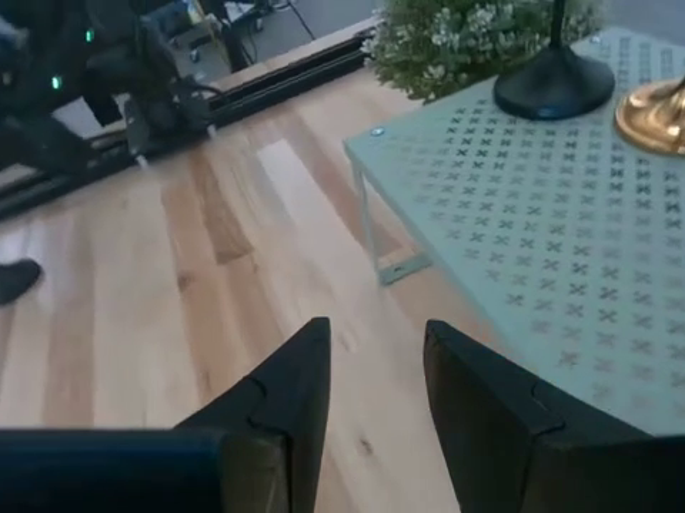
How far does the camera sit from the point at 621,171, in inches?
Estimated at 9.0 in.
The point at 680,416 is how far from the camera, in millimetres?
Estimated at 144 mm.
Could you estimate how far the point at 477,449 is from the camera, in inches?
It's roughly 2.9 in from the lens.
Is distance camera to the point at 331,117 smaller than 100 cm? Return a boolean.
True
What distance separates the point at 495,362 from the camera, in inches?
That's 3.2 in.
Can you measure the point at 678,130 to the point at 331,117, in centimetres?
It comes to 43.5 cm.
